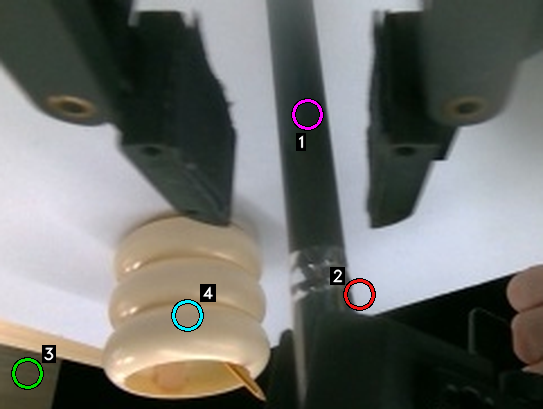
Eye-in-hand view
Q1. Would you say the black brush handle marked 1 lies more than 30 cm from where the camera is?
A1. No

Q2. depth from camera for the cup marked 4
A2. 30 cm

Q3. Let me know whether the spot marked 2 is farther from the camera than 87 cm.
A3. No

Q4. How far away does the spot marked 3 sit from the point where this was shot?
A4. 155 cm

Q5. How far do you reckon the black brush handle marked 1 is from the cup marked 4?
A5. 21 cm

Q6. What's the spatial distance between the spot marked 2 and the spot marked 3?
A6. 140 cm

